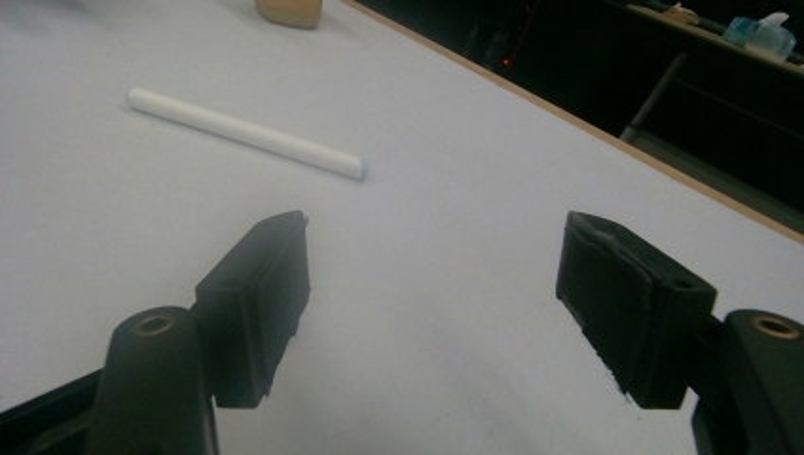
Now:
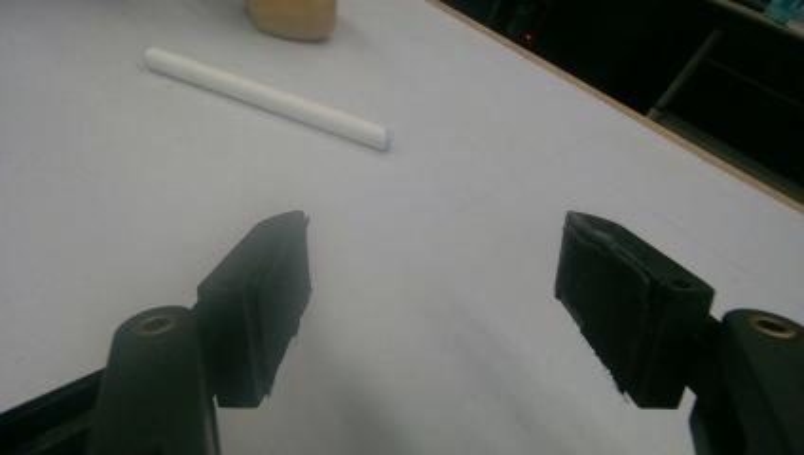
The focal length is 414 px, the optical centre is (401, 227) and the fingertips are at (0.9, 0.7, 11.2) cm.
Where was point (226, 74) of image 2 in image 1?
[206, 111]
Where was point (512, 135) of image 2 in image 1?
[487, 160]
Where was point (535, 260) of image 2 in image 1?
[518, 276]
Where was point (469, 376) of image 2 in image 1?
[459, 386]
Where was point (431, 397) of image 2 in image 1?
[421, 407]
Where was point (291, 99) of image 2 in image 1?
[269, 134]
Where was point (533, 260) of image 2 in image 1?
[516, 276]
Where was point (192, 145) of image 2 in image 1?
[174, 178]
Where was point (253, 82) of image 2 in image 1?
[232, 118]
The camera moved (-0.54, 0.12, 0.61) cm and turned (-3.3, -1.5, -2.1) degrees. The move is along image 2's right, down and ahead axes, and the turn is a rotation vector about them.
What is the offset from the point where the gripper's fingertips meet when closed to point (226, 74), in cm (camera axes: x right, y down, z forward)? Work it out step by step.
Same point in image 1: (206, 111)
Lens distortion: small
With the camera's turn undone = (206, 111) rotated by (3.3, 1.5, 2.1) degrees = (220, 79)
Parallax in x = 220 - 226 = -6 px, too small to triangulate
Depth by eye ≈ 23.1 cm
Right of the camera = (x - centre x) * depth / focal length = (226 - 401) * 23.1 / 414 = -9.8 cm
Down from the camera = (y - centre y) * depth / focal length = (74 - 227) * 23.1 / 414 = -8.5 cm
Offset = (right, down, depth) - fingertips = (-9.8, -8.5, 23.1) - (0.9, 0.7, 11.2) = (-10.7, -9.2, 11.9) cm
Between the fingers? no
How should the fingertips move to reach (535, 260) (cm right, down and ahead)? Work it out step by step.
Same point in image 1: (518, 276)
Lens distortion: small
With the camera's turn undone = (518, 276) rotated by (3.3, 1.5, 2.1) degrees = (528, 257)
Parallax in x = 528 - 535 = -7 px, too small to triangulate
Depth by eye ≈ 20.4 cm
Right of the camera = (x - centre x) * depth / focal length = (535 - 401) * 20.4 / 414 = 6.6 cm
Down from the camera = (y - centre y) * depth / focal length = (260 - 227) * 20.4 / 414 = 1.6 cm
Offset = (right, down, depth) - fingertips = (6.6, 1.6, 20.4) - (0.9, 0.7, 11.2) = (5.7, 0.9, 9.2) cm
Between the fingers? no
